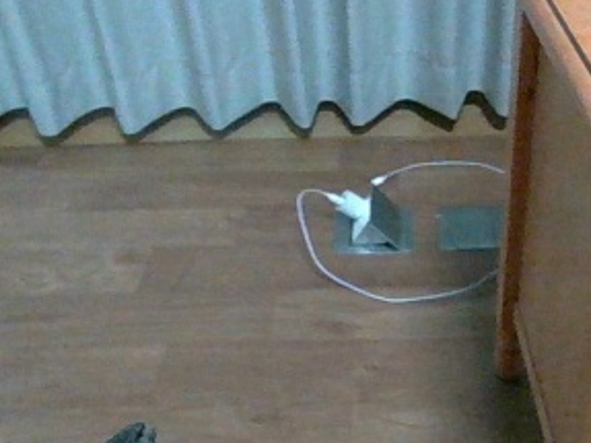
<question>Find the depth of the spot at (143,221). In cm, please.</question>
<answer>132.9</answer>
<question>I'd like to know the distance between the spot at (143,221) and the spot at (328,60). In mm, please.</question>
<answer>437</answer>
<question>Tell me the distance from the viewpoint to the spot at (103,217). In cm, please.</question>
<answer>134.9</answer>
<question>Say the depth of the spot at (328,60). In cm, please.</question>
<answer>148.3</answer>
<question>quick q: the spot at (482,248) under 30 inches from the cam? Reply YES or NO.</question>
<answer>NO</answer>
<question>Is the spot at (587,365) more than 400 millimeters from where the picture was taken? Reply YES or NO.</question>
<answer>YES</answer>
